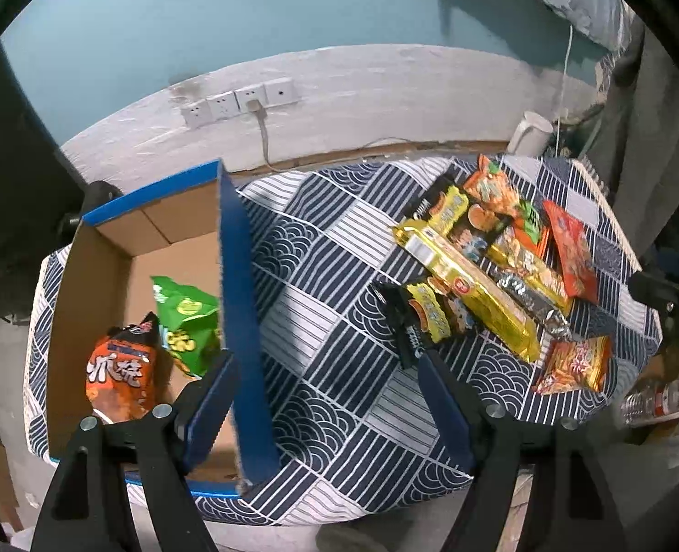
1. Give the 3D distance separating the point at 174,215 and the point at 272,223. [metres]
0.130
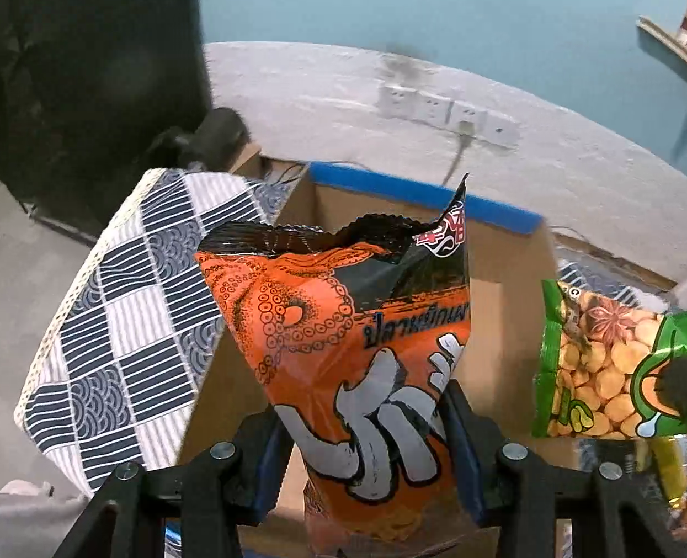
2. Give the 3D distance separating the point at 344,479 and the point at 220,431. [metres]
0.146
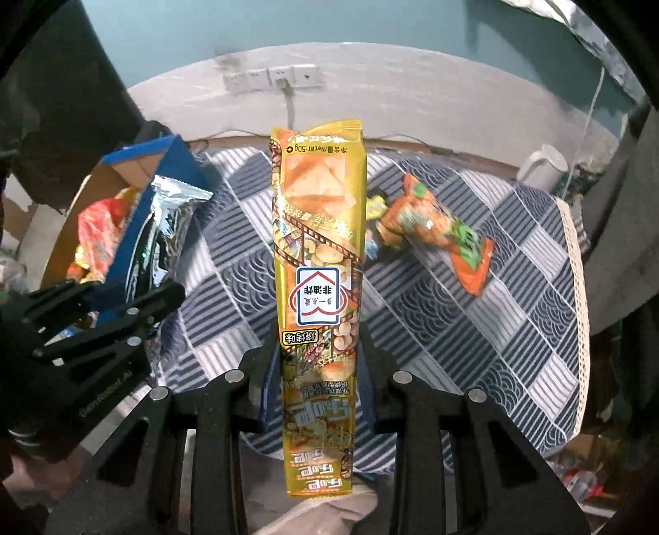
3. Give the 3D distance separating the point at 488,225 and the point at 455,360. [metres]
0.198
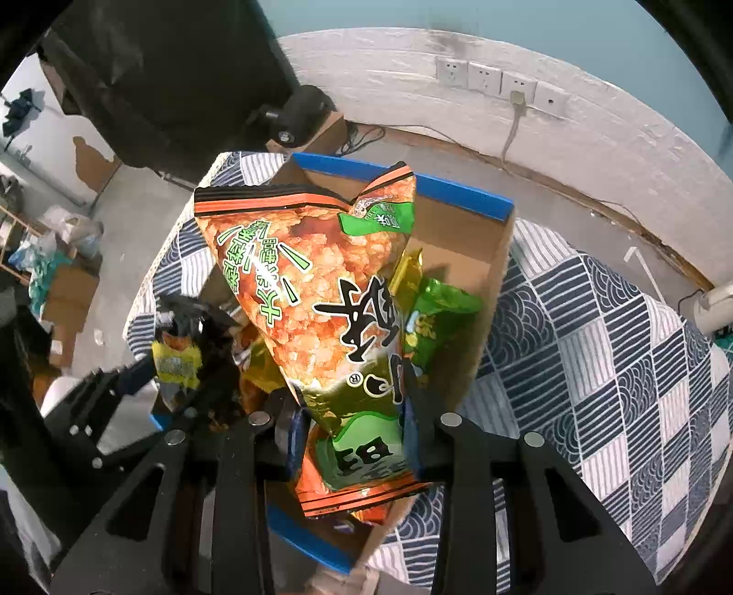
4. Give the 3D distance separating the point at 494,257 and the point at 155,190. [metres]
1.658
